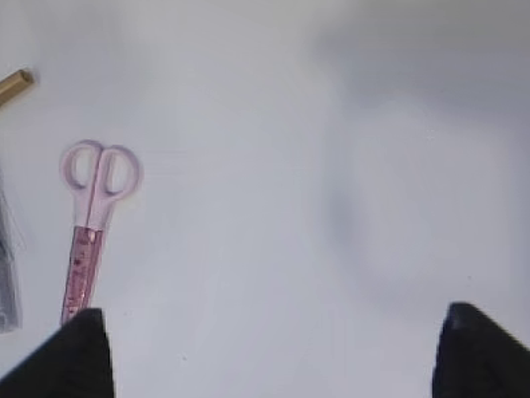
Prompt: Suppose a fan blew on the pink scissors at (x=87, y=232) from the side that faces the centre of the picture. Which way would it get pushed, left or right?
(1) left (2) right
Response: (1)

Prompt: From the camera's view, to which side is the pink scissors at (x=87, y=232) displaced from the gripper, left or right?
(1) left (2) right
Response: (1)

